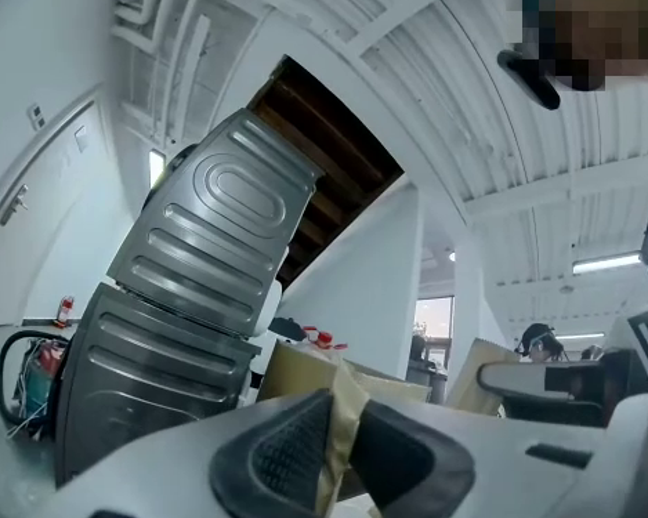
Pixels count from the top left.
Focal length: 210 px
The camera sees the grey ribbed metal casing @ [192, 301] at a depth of 21.3 in.
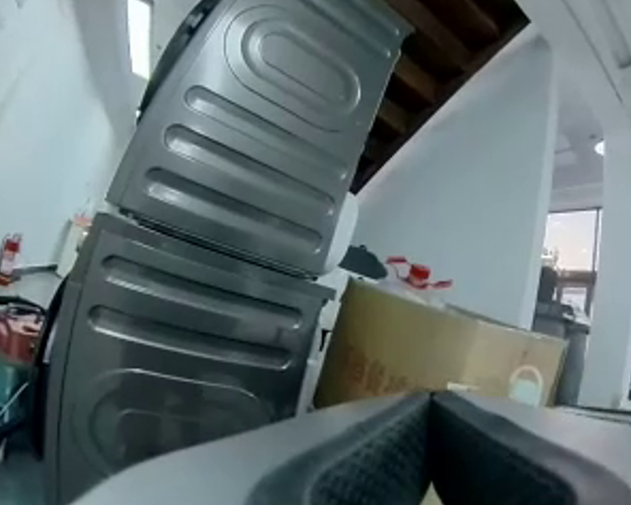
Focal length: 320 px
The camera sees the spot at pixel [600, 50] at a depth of 42.0 in.
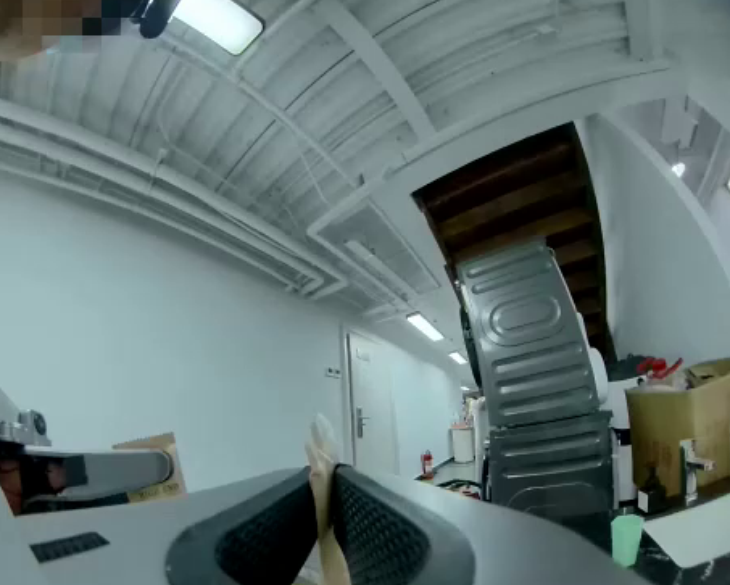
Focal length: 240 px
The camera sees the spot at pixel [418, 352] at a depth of 162.6 in.
